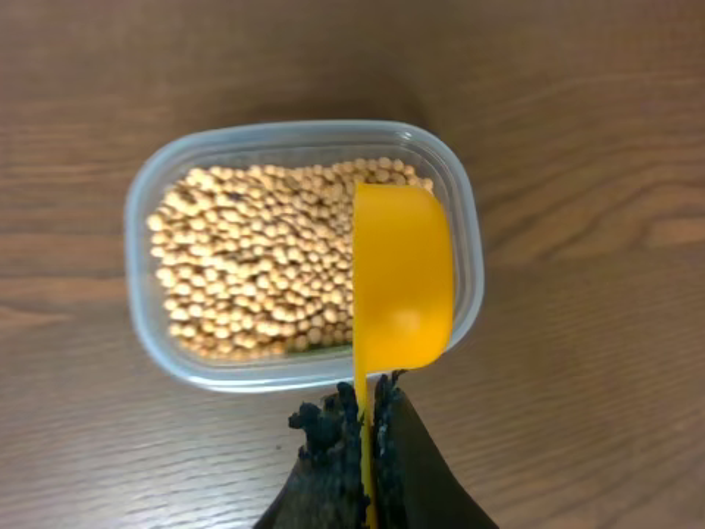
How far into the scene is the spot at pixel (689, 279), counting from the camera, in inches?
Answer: 12.9 in
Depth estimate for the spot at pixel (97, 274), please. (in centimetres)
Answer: 27.0 cm
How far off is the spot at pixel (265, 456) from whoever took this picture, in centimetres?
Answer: 27.4 cm
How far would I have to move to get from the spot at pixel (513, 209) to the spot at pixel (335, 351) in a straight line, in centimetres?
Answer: 16.4 cm
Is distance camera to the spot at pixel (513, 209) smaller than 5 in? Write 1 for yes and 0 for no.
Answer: 0
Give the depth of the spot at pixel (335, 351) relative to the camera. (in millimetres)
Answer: 227 mm
